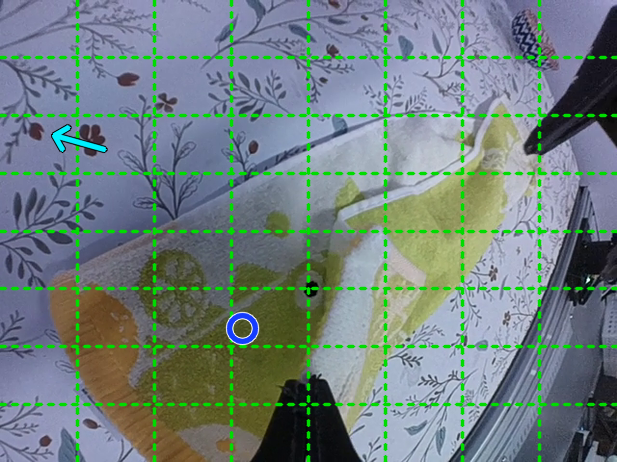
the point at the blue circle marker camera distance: 0.163 m
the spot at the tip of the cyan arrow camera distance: 0.128 m
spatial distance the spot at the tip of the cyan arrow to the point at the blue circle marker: 0.141 m
